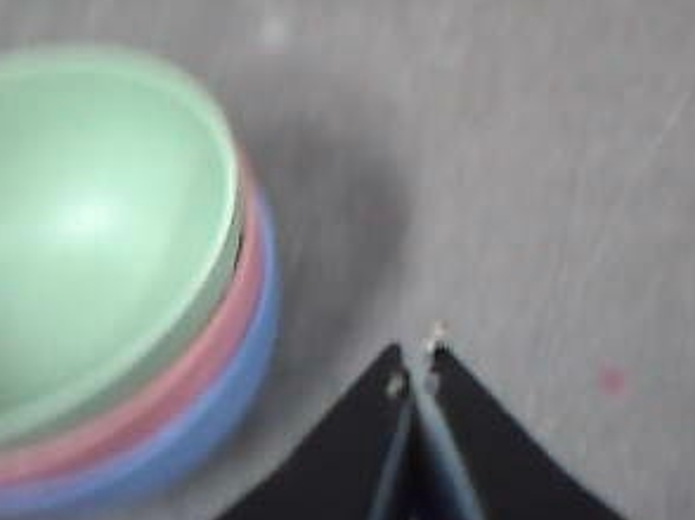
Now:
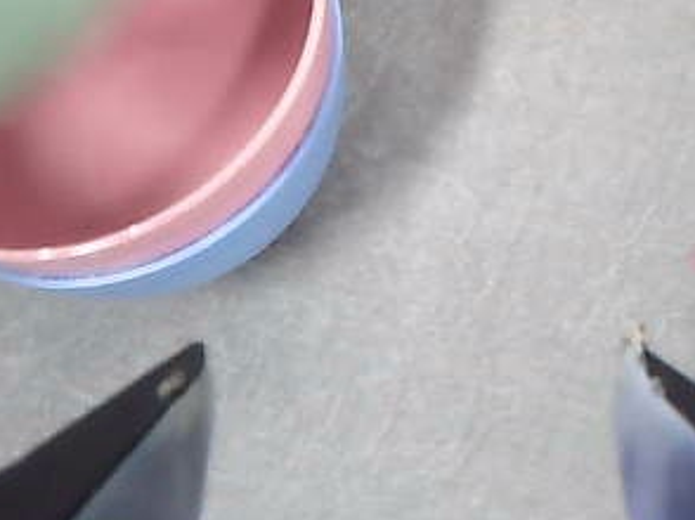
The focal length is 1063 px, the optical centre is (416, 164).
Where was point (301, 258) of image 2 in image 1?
[241, 442]
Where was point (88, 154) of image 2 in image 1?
[27, 375]
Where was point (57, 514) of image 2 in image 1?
on the gripper
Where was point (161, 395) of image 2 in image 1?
on the gripper
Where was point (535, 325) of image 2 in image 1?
hidden
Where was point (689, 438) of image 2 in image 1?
on the gripper
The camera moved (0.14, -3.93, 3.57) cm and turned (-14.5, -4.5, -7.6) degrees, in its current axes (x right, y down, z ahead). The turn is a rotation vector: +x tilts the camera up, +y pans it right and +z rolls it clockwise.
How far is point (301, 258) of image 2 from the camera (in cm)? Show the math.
Match in image 1: (241, 442)
Lens distortion: small
Without the rotation = (241, 442) rotated by (14.5, 4.5, 7.6) degrees = (314, 147)
Disparity in y = 147 − 258 = -111 px
Pixels from centre = 147 − 164 = -17 px
Depth = (focal length × move down − pixels from centre × move ahead) / disparity = (1063 × (-3.93) − (-17) × 3.57) / (-111) = (-4177.59 − (-60.69)) / (-111) = -4116.9 / (-111) = 37.1 cm
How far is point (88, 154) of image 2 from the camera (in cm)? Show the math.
Match in image 1: (27, 375)
Lens distortion: small
Without the rotation = (27, 375) rotated by (14.5, 4.5, 7.6) degrees = (117, 56)
Disparity in y = 56 − 154 = -98 px
Pixels from centre = 56 − 164 = -108 px
Depth = (focal length × move down − pixels from centre × move ahead) / disparity = (1063 × (-3.93) − (-108) × 3.57) / (-98) = (-4177.59 − (-385.56)) / (-98) = -3792.03 / (-98) = 38.7 cm
